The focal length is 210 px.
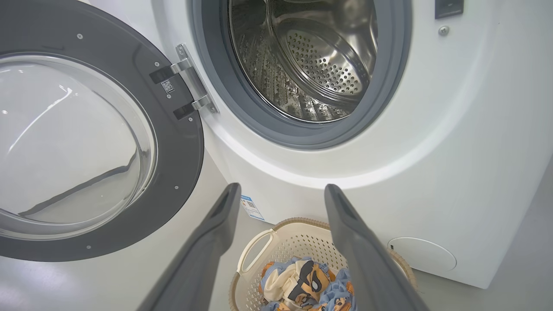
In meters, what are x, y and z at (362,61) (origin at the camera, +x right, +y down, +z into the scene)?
(0.221, -0.238, 0.534)

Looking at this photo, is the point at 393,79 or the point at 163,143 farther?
the point at 163,143

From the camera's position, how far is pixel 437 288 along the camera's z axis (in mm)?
376

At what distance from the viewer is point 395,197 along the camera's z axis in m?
0.31

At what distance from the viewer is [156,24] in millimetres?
356

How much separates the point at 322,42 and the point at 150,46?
0.40 meters

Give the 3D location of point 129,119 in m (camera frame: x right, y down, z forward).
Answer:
(-0.249, -0.060, 0.356)

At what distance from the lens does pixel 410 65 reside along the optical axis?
8.53 inches

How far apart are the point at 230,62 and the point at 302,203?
321 millimetres

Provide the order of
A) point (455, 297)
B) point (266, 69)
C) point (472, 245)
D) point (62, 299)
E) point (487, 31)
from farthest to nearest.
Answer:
point (62, 299), point (266, 69), point (455, 297), point (472, 245), point (487, 31)

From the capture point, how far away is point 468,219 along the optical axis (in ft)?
0.87

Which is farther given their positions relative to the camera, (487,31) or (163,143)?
(163,143)

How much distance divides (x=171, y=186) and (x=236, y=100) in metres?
0.22

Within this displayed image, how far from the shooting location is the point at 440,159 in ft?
0.79

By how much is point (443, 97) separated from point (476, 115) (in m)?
0.04

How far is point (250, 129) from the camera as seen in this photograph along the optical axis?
0.42 m

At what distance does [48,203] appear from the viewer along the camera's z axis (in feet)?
1.18

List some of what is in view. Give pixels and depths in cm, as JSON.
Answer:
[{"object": "basket", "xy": [289, 242], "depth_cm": 46.8}]
